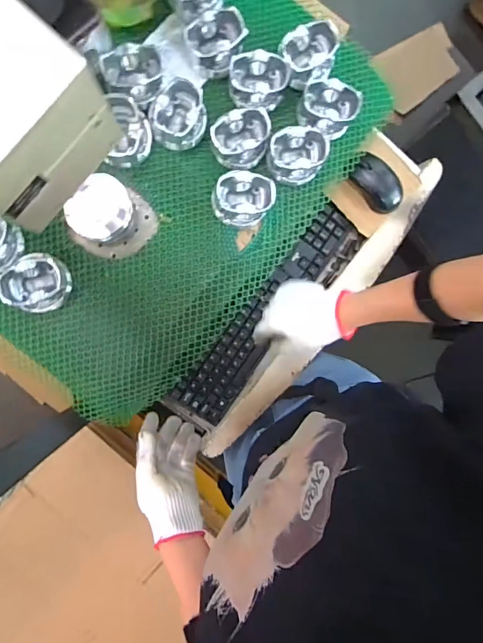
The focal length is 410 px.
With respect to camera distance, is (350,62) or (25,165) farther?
(350,62)

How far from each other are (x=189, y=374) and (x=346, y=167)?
41.8 cm

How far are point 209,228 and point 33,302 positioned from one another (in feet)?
0.866

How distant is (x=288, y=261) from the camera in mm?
705

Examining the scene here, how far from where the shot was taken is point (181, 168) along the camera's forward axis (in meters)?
0.603

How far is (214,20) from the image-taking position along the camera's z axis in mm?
575

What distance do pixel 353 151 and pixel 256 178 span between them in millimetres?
175

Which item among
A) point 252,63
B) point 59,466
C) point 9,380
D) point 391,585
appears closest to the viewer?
point 391,585

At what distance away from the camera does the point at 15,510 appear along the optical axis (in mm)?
931

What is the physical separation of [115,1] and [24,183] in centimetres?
47.8

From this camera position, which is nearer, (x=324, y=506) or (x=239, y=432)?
(x=324, y=506)

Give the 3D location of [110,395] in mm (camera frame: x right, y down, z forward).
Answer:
(-197, 112, 614)

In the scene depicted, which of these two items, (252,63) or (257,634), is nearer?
(257,634)

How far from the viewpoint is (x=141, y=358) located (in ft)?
1.991

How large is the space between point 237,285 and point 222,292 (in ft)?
0.086

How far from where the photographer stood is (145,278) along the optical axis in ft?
1.974

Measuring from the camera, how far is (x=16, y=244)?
57.1 centimetres

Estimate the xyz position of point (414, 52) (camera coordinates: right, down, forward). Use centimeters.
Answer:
(77.2, -120.1, 183.2)

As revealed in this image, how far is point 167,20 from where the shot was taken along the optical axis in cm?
59.9

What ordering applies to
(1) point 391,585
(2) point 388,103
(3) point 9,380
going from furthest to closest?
(3) point 9,380
(2) point 388,103
(1) point 391,585

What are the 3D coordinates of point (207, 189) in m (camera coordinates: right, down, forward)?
(-0.051, -0.195, 0.605)

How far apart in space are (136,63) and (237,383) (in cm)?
50.8

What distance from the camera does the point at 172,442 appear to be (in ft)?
1.864
